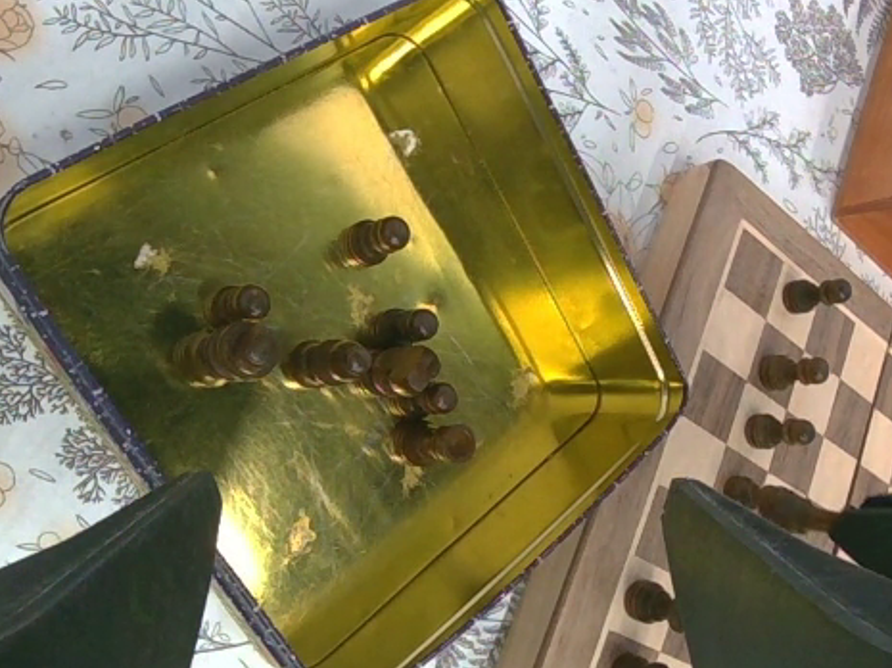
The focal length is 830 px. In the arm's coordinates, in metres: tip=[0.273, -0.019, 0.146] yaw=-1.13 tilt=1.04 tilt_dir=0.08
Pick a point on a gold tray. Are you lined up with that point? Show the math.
Gold tray: at (376, 548)
Going straight down, the gripper lands at: (233, 469)
Error right in the picture ≈ 0.052 m
Error up in the picture ≈ -0.028 m
Picture right, in the arm's axes = (cos(yaw), sin(yaw)) = (cos(-1.13), sin(-1.13)) = (0.427, -0.904)
Picture up, in the arm's axes = (-sin(yaw), cos(yaw)) = (0.904, 0.427)
Move = error right × picture right + error up × picture up = 0.052 × (0.427, -0.904) + (-0.028) × (0.904, 0.427) = (-0.003, -0.059) m
Target = tip + move = (0.273, -0.019) + (-0.003, -0.059) = (0.270, -0.078) m
Length of the move = √((-0.003)² + (-0.059)²) = 0.059 m
Lined up (within 0.02 m)? 0.059 ≥ 0.02, so no
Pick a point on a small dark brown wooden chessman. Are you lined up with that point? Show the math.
Small dark brown wooden chessman: at (806, 294)
Going straight down, the gripper lands at: (233, 469)
Error right in the picture ≈ 0.247 m
Error up in the picture ≈ 0.075 m
Picture right, in the arm's axes = (cos(yaw), sin(yaw)) = (cos(-1.13), sin(-1.13)) = (0.427, -0.904)
Picture up, in the arm's axes = (-sin(yaw), cos(yaw)) = (0.904, 0.427)
Move = error right × picture right + error up × picture up = 0.247 × (0.427, -0.904) + 0.075 × (0.904, 0.427) = (0.173, -0.191) m
Target = tip + move = (0.273, -0.019) + (0.173, -0.191) = (0.446, -0.210) m
Length of the move = √(0.173² + (-0.191)²) = 0.258 m
Lined up (within 0.02 m)? 0.258 ≥ 0.02, so no
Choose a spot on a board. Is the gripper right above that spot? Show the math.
Board: at (731, 246)
Going straight down, the gripper lands at: (233, 469)
Error right in the picture ≈ 0.210 m
Error up in the picture ≈ 0.094 m
Picture right, in the arm's axes = (cos(yaw), sin(yaw)) = (cos(-1.13), sin(-1.13)) = (0.427, -0.904)
Picture up, in the arm's axes = (-sin(yaw), cos(yaw)) = (0.904, 0.427)
Move = error right × picture right + error up × picture up = 0.210 × (0.427, -0.904) + 0.094 × (0.904, 0.427) = (0.175, -0.150) m
Target = tip + move = (0.273, -0.019) + (0.175, -0.150) = (0.448, -0.169) m
Length of the move = √(0.175² + (-0.150)²) = 0.230 m
Lined up (within 0.02 m)? 0.230 ≥ 0.02, so no
